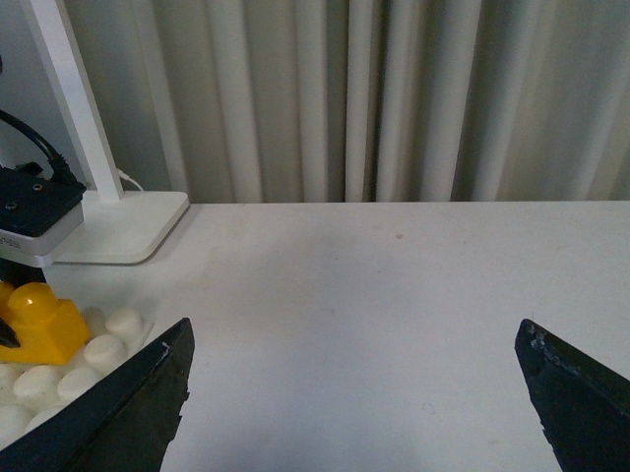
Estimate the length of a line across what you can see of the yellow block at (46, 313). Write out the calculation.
Physical size ~ 5.7 cm
Edge pixels: (43, 364), (49, 286)
Size in pixels = sqrt((49 - 43)**2 + (364 - 286)**2) = 78 px
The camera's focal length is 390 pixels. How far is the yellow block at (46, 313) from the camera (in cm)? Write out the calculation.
Depth = focal length * physical size / size in pixels = 390 * 5.7 / 78 = 28.5 cm
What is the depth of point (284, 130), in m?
0.557
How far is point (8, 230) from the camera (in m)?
0.215
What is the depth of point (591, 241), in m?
0.468
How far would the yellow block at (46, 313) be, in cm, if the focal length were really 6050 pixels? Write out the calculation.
Depth = focal length * physical size / size in pixels = 6050 * 5.7 / 78 = 442.1 cm
